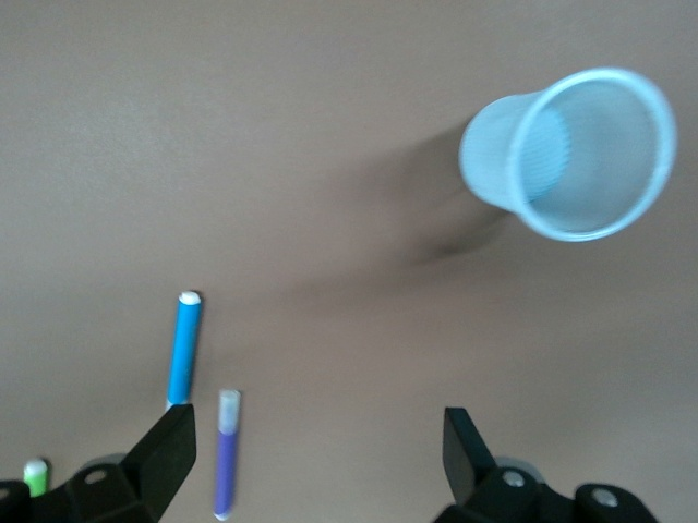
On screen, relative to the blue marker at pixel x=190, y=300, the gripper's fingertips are lower.
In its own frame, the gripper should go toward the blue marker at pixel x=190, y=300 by 114 millimetres to the left and 11 millimetres up.
